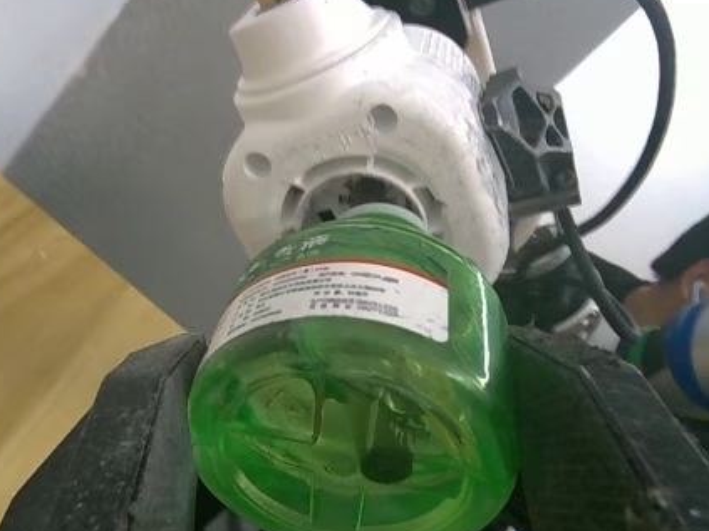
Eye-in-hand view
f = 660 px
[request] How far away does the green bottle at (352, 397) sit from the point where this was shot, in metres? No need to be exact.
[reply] 0.09 metres
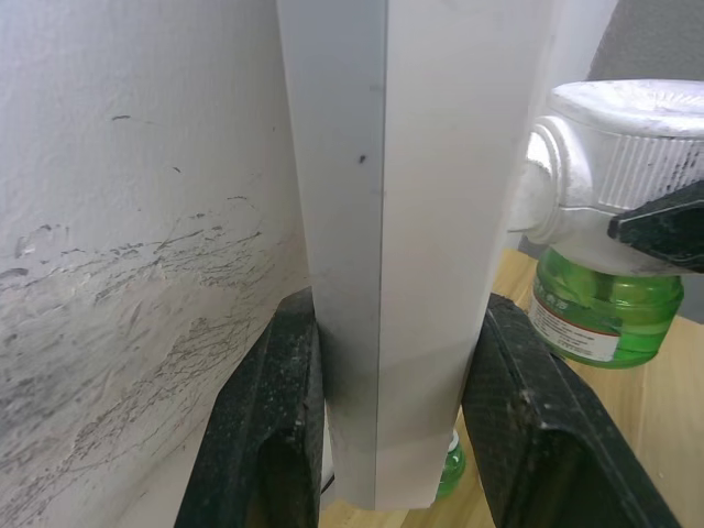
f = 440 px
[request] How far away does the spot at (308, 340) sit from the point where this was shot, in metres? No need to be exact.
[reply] 0.07 metres
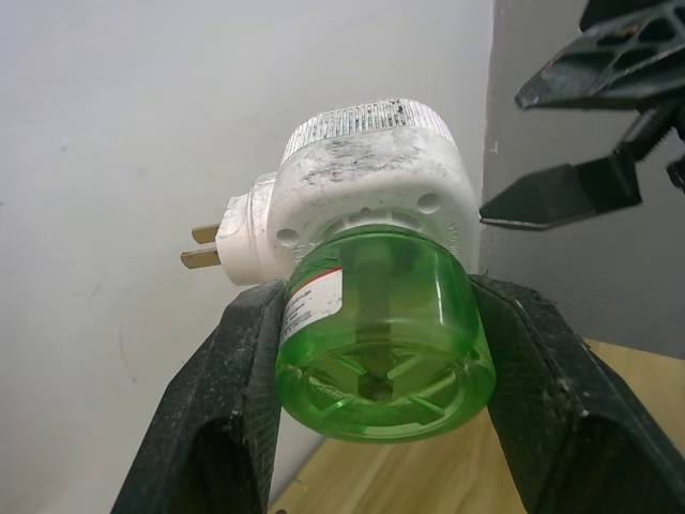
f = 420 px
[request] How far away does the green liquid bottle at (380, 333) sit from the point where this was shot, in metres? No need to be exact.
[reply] 0.07 metres
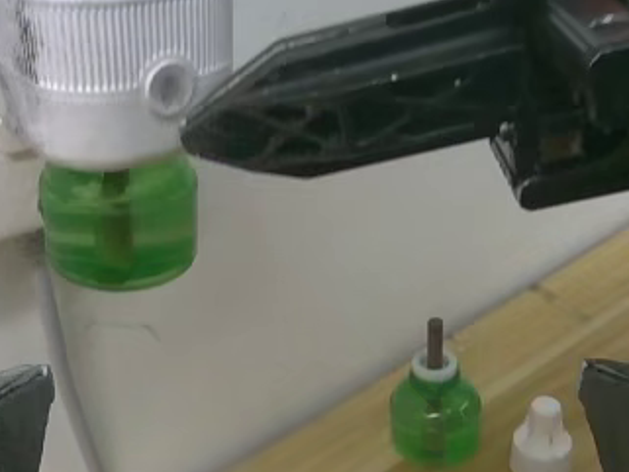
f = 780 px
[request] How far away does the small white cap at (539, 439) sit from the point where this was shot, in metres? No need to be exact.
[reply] 0.36 metres
